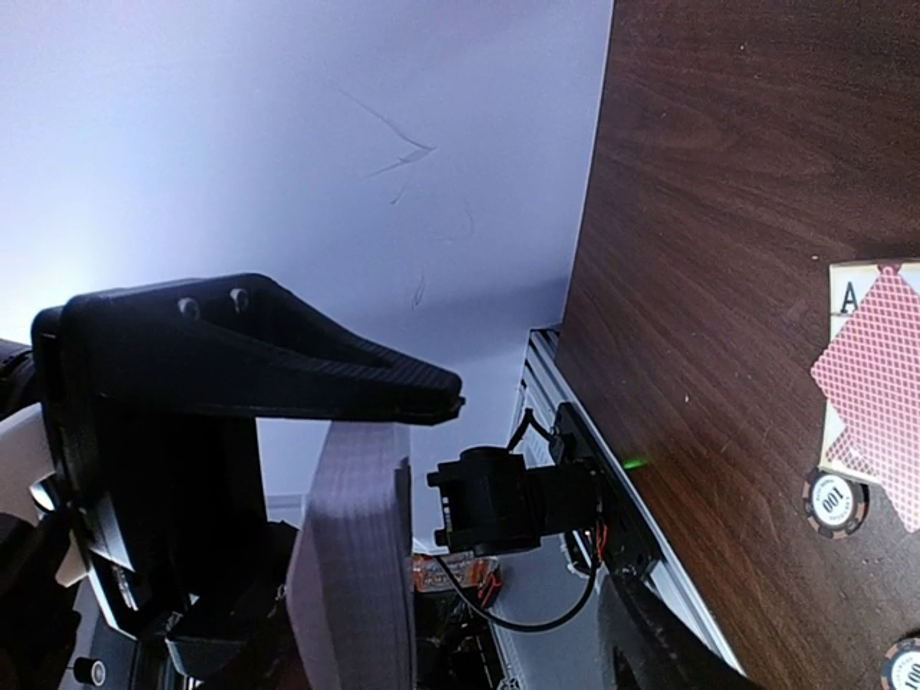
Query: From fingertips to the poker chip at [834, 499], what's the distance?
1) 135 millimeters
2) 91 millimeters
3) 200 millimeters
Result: 3
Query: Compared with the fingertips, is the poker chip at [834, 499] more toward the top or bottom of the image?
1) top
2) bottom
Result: 1
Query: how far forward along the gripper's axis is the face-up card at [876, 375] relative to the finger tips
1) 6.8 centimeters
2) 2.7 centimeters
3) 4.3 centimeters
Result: 1
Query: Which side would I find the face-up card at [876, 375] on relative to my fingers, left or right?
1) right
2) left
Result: 1
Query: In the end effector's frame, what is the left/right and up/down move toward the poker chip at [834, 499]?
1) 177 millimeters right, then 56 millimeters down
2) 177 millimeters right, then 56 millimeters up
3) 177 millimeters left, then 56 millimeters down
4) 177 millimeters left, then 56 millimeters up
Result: 1
